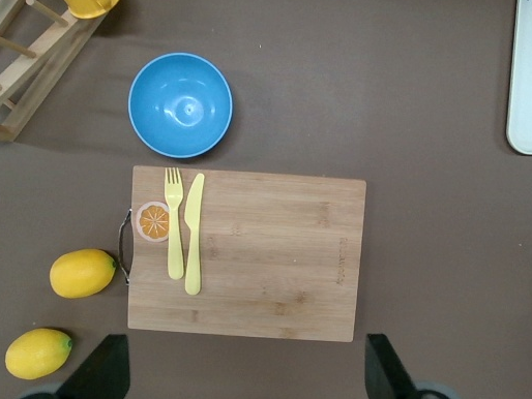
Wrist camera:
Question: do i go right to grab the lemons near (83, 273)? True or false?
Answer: False

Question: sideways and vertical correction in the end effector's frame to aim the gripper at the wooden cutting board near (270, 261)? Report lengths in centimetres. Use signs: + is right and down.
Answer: 0.5, 7.3

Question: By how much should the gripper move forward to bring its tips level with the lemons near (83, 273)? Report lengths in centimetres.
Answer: 36.0

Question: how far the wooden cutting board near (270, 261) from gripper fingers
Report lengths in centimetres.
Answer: 41.1

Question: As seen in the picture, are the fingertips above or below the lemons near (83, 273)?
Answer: Below

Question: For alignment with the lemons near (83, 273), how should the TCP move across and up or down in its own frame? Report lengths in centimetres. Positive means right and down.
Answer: -24.3, 7.8

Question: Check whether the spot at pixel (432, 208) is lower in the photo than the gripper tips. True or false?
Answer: False

